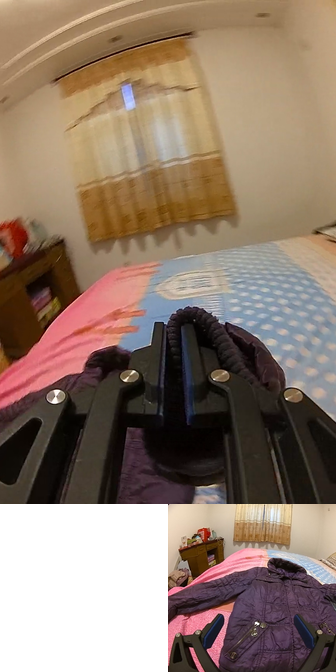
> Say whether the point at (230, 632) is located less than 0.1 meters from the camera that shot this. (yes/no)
No.
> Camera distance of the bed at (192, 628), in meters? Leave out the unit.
0.20
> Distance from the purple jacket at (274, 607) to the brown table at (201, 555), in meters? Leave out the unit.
1.62
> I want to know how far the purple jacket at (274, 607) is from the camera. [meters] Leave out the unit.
0.25
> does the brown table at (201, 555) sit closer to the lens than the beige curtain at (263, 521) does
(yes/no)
Yes.
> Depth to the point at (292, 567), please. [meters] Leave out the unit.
0.47
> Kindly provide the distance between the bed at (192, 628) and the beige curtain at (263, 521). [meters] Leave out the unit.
2.28
